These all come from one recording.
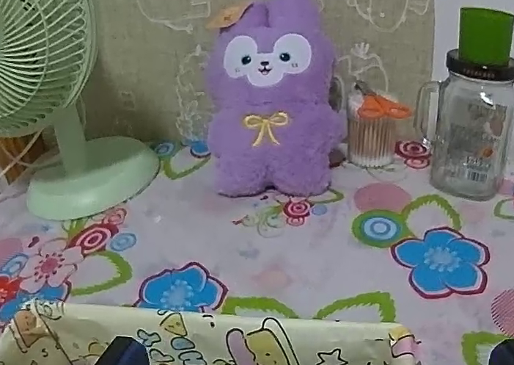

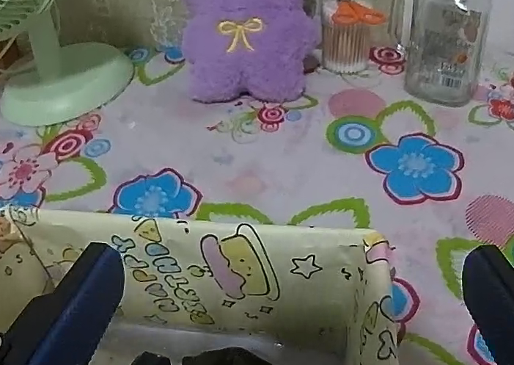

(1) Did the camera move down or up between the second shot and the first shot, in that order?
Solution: Up
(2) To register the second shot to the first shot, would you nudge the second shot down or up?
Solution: Down
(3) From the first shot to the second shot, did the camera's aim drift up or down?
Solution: Down
